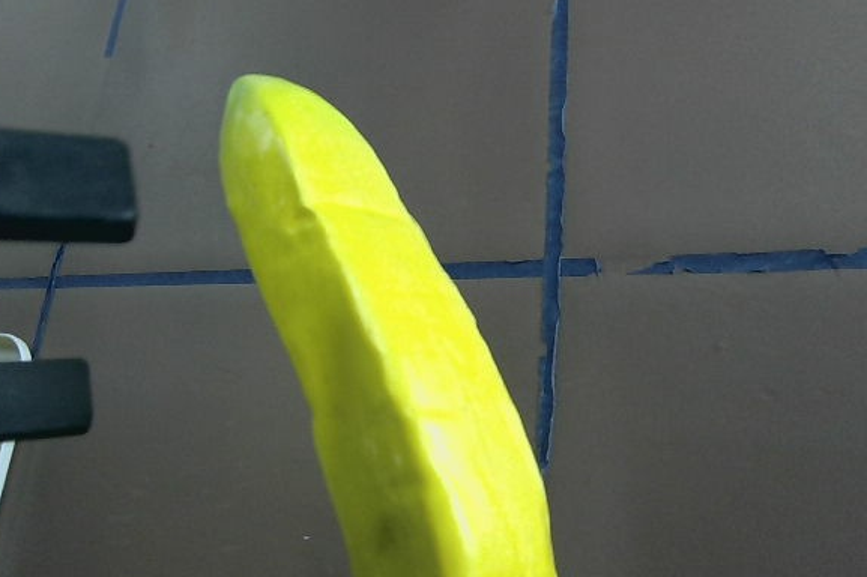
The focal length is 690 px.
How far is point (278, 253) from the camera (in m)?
0.136
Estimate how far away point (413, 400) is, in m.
0.115
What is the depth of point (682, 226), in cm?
35.1
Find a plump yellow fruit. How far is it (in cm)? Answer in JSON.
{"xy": [435, 483], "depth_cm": 11.0}
